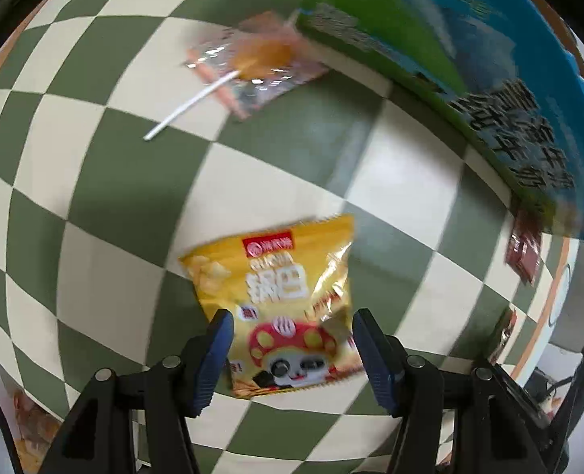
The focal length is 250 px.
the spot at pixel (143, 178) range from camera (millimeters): 93
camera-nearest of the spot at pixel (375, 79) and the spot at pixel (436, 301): spot at pixel (375, 79)
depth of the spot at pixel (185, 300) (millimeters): 102
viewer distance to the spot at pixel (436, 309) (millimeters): 124
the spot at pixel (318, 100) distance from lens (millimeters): 100
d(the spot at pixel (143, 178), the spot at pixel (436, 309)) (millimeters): 170
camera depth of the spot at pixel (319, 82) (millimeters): 99
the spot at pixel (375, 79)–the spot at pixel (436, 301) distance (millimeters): 127
